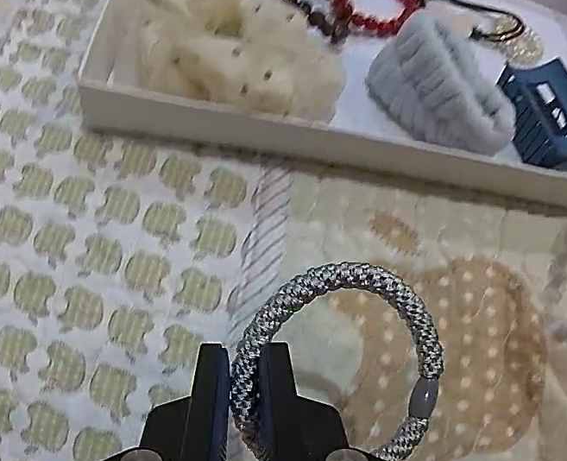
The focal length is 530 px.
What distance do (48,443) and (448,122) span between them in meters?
0.230

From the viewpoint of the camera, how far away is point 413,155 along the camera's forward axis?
0.790 feet

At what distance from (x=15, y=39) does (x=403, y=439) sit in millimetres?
290

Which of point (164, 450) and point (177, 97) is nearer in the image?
point (164, 450)

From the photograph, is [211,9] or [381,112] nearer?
[211,9]

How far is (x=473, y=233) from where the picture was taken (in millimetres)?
256

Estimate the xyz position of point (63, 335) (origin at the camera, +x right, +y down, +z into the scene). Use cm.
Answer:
(-8.9, 4.3, 20.1)

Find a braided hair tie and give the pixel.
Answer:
(344, 325)

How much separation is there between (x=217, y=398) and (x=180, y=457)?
19 millimetres

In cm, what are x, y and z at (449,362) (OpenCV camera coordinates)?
(7.4, 5.8, 22.3)

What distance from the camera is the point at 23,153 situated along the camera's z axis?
0.236m

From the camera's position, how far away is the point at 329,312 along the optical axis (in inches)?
8.86

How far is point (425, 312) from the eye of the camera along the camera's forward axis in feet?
0.461

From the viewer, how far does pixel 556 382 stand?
0.739 feet

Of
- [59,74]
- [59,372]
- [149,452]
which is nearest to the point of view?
[149,452]

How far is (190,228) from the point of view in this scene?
0.234 metres

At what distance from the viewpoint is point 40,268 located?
21.3 cm

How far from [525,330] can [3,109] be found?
0.285m
